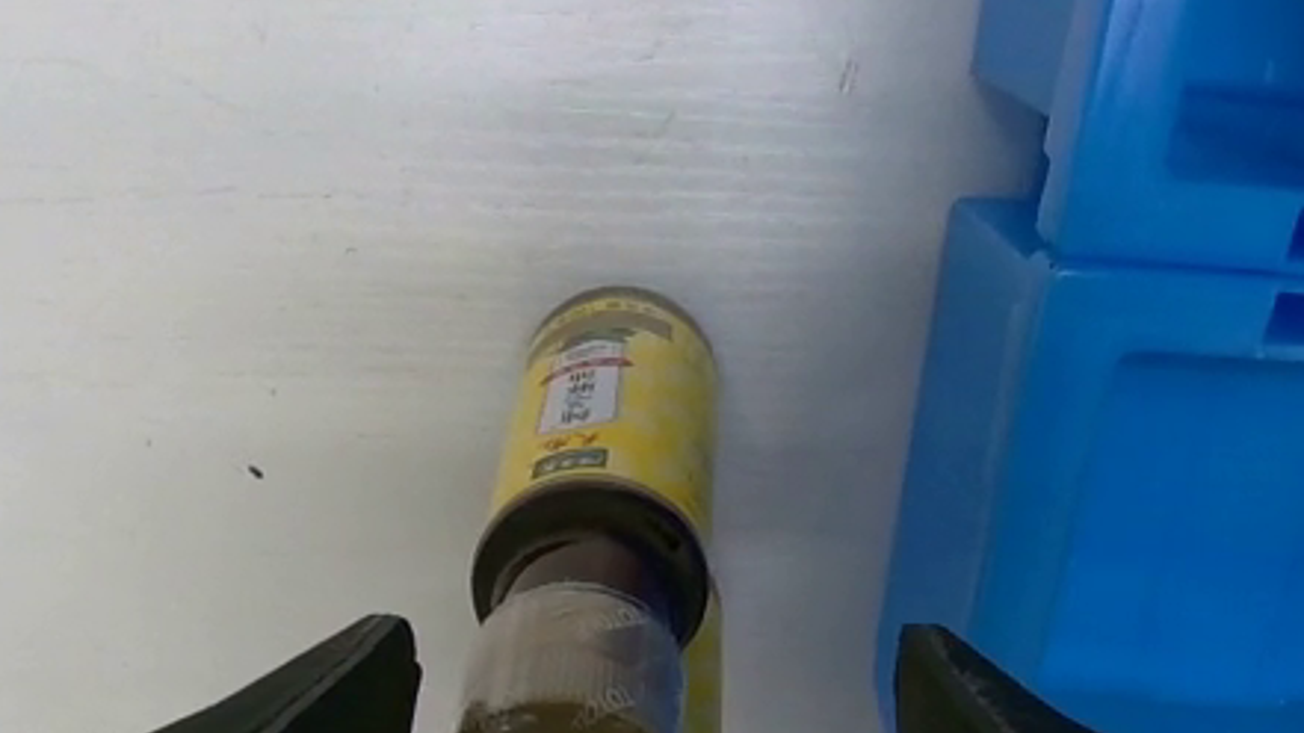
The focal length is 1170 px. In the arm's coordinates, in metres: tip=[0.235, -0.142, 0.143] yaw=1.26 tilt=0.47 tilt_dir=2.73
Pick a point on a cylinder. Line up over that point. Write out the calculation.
Cylinder: pixel (589, 580)
Where the gripper would land: (648, 647)
Gap right in the picture ≈ -0.008 m
Gap up in the picture ≈ 0.005 m
Picture right, in the arm's axes = (cos(yaw), sin(yaw)) = (cos(1.26), sin(1.26)) = (0.306, 0.952)
Picture up, in the arm's axes = (-sin(yaw), cos(yaw)) = (-0.952, 0.306)
Move = gap right · picture right + gap up · picture up = -0.008 · (0.306, 0.952) + 0.005 · (-0.952, 0.306) = (-0.007, -0.006) m
Target = tip + move = (0.235, -0.142) + (-0.007, -0.006) = (0.228, -0.148) m
Length of the move = √((-0.007)² + (-0.006)²) = 0.009 m
Lined up already (within 0.02 m)? 0.009 < 0.02, so yes
